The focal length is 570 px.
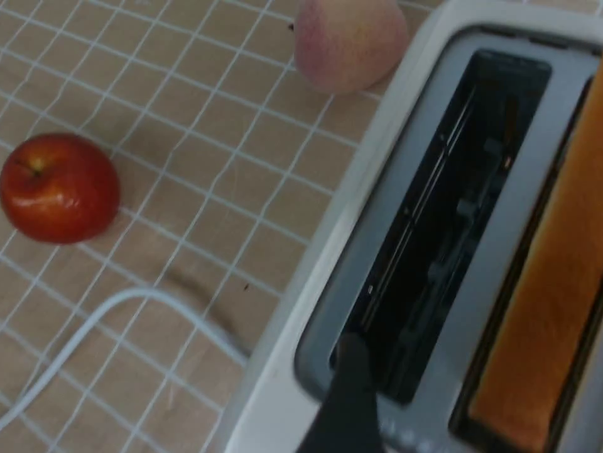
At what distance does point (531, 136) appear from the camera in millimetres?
204

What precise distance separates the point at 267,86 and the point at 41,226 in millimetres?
204

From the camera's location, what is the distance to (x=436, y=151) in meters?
0.21

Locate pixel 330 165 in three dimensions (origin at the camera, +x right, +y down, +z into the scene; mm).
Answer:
(21, -45, 418)

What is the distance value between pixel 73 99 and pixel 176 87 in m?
0.11

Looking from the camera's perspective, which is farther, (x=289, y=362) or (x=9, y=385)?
(x=9, y=385)

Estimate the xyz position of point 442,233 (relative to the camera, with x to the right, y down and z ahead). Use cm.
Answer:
(5.4, 0.3, 21.8)

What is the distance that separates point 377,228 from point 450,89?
61mm

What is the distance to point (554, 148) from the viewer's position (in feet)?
0.66

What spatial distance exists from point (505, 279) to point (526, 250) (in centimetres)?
1.2

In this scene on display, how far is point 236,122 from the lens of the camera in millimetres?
460

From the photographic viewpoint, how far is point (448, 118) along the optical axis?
218 mm

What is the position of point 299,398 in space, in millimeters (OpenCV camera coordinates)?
(-1, 58, 191)

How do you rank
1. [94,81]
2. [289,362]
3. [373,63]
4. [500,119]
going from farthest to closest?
1. [94,81]
2. [373,63]
3. [500,119]
4. [289,362]

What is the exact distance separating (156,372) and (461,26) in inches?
11.73

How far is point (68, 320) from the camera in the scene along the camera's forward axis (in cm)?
43.4

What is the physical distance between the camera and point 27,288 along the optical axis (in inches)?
18.03

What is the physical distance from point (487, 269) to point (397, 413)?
2.19 inches

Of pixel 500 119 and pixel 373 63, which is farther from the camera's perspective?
pixel 373 63

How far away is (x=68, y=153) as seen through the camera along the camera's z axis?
41.3 centimetres

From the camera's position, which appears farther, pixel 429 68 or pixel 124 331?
pixel 124 331

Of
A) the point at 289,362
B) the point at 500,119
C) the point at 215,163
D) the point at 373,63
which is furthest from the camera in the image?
the point at 215,163

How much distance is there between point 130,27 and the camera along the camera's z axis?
54.1 centimetres
